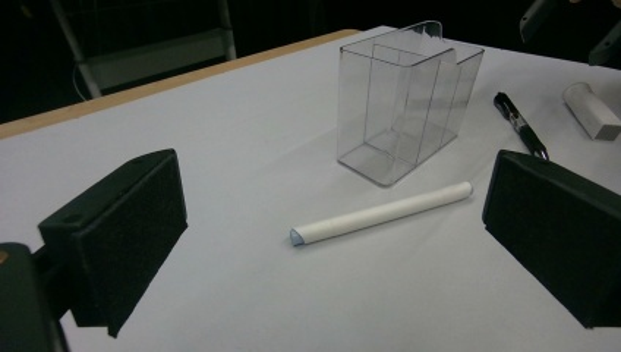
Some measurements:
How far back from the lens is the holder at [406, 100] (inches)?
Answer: 8.5 in
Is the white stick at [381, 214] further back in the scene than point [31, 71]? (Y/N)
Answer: N
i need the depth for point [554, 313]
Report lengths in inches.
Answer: 6.9 in
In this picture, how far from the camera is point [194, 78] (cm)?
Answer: 52.4 cm
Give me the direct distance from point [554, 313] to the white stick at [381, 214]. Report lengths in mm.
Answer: 110 mm
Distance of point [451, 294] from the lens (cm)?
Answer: 18.5 cm
